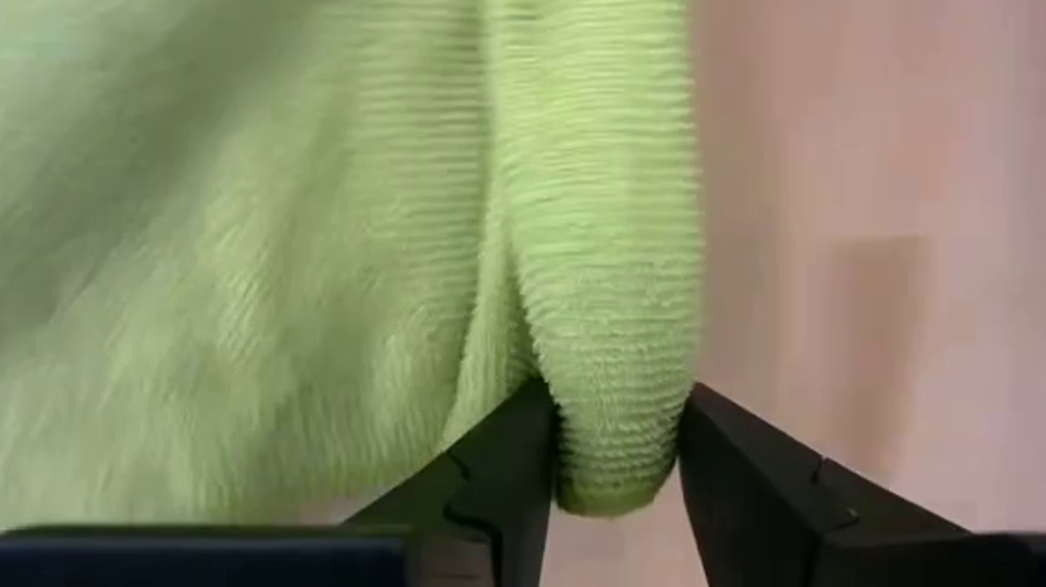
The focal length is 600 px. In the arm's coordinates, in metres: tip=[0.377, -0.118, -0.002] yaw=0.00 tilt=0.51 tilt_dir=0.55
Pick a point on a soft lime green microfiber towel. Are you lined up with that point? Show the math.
Soft lime green microfiber towel: at (337, 218)
Where the gripper would land: (625, 411)
Error right in the picture ≈ -0.048 m
Error up in the picture ≈ 0.035 m
Picture right, in the arm's axes = (cos(yaw), sin(yaw)) = (cos(0.00), sin(0.00)) = (1.000, 0.000)
Picture up, in the arm's axes = (-sin(yaw), cos(yaw)) = (0.000, 1.000)
Move = error right × picture right + error up × picture up = -0.048 × (1.000, 0.000) + 0.035 × (0.000, 1.000) = (-0.048, 0.035) m
Target = tip + move = (0.377, -0.118) + (-0.048, 0.035) = (0.329, -0.083) m
Distance to move = √((-0.048)² + 0.035²) = 0.059 m
Lined up (within 0.02 m)? 0.059 ≥ 0.02, so no
